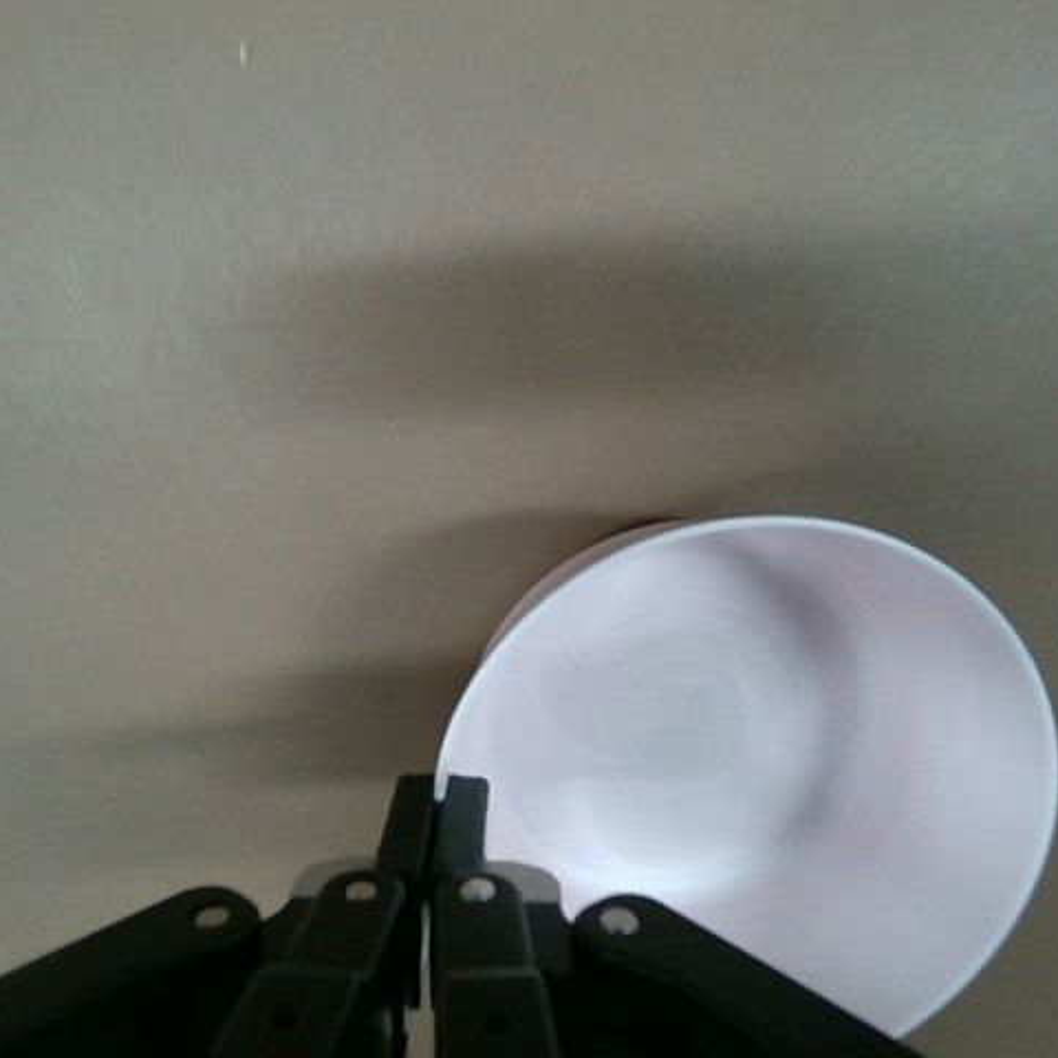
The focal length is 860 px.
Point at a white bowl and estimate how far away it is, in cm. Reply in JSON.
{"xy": [774, 726], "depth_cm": 19.9}
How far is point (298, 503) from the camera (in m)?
0.180
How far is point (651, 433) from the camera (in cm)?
18.0
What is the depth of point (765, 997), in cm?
9.6
